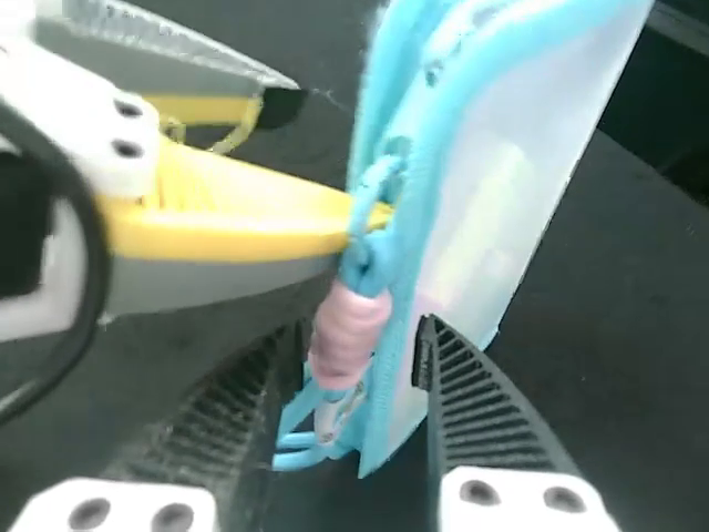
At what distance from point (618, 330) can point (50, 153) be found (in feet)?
1.089

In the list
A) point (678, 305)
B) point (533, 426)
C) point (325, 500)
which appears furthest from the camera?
point (678, 305)

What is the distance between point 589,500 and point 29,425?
24.3cm

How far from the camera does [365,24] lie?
471mm

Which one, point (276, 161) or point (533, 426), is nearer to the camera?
point (533, 426)

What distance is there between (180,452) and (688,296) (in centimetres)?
36.7

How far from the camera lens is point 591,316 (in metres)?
0.321

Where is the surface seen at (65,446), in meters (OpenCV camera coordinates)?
(-0.128, 0.084, 0.227)

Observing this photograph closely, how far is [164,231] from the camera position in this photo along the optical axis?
3.14 inches

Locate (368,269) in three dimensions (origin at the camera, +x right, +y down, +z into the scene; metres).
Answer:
(0.005, 0.002, 0.123)

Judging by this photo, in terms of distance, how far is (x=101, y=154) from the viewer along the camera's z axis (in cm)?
7.1

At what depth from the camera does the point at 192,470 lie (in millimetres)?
84

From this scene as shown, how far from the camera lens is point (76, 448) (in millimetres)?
227

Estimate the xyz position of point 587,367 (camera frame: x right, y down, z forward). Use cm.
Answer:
(14.2, 6.3, 29.9)

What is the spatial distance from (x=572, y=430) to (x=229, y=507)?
247 millimetres

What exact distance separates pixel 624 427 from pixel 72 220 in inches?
11.87

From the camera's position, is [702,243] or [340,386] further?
[702,243]

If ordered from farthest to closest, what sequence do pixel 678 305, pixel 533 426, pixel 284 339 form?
pixel 678 305
pixel 284 339
pixel 533 426

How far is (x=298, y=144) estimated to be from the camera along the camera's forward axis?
0.365m

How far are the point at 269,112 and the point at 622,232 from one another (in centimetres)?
31.0

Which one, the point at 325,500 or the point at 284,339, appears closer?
the point at 284,339

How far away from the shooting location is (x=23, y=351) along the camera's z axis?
0.845ft

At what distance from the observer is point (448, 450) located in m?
0.089
